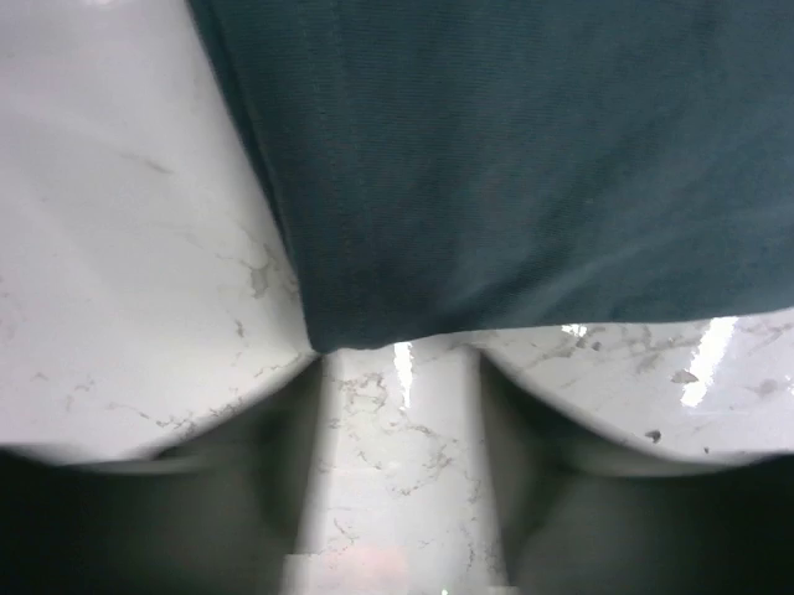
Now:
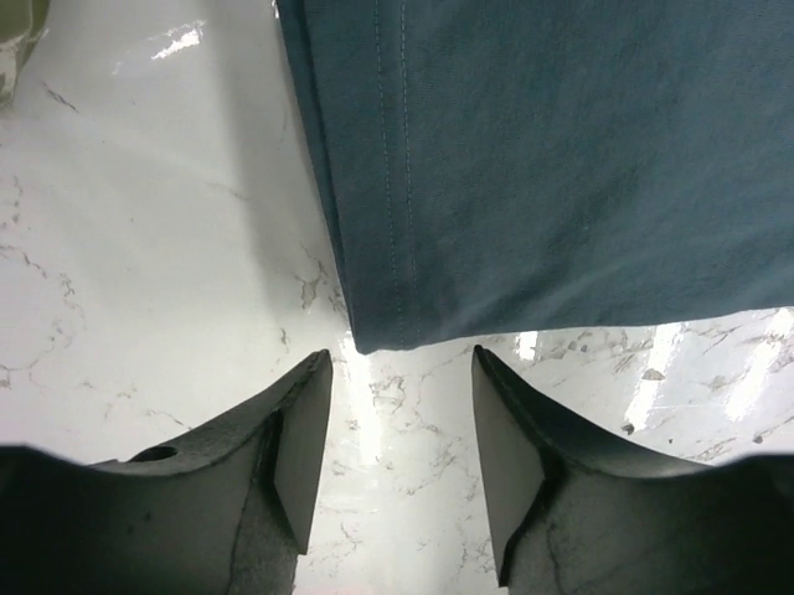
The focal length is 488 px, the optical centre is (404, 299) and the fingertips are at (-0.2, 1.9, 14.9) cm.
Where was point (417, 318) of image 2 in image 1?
[381, 312]
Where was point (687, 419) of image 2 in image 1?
[728, 427]
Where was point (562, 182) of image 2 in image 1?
[556, 143]
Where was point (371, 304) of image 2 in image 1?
[325, 296]
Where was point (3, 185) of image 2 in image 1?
out of view
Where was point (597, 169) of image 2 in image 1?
[602, 124]
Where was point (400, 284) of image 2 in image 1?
[357, 272]
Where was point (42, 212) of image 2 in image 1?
out of view
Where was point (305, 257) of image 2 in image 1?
[249, 240]
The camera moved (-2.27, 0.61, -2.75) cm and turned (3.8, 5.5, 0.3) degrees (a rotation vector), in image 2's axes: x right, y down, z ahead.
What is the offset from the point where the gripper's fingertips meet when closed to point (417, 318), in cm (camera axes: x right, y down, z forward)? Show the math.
Same point in image 1: (381, 312)
Lens distortion: small
Without the rotation = (381, 312) rotated by (-3.8, -5.5, -0.3) degrees = (334, 345)
Parallax in x = 334 − 417 = -83 px
Pixels from centre = 334 − 404 = -70 px
Depth = (focal length × move right − pixels from centre × move ahead) ÷ parallax = (488 × (-2.27) − (-70) × (-2.75)) ÷ (-83) = (-1107.76 − 192.5) ÷ (-83) = -1300.26 ÷ (-83) = 15.7 cm
Right of the camera = (x − centre x) × depth ÷ focal length = (417 − 404) × 15.7 ÷ 488 = 0.4 cm
Down from the camera = (y − centre y) × depth ÷ focal length = (318 − 299) × 15.7 ÷ 488 = 0.6 cm
From the fingertips = (right, down, depth) − fingertips = (0.4, 0.6, 15.7) − (-0.2, 1.9, 14.9) = (0.6, -1.3, 0.8) cm
Between the fingers? maybe
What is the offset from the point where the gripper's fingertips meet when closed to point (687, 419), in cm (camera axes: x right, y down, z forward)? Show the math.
Same point in image 1: (728, 427)
Lens distortion: small
Without the rotation = (728, 427) rotated by (-3.8, -5.5, -0.3) degrees = (670, 452)
Parallax in y = 452 − 419 = 33 px
Pixels from centre = 452 − 299 = 153 px
Depth = (focal length × move down − pixels from centre × move ahead) ÷ parallax = (488 × 0.61 − 153 × (-2.75)) ÷ 33 = (297.68 − (-420.75)) ÷ 33 = 718.43 ÷ 33 = 21.8 cm
Right of the camera ≈ 12.8 cm
Down from the camera ≈ 5.4 cm
From the fingertips = (right, down, depth) − fingertips = (12.8, 5.4, 21.8) − (-0.2, 1.9, 14.9) = (13.0, 3.5, 6.9) cm
Between the fingers? no
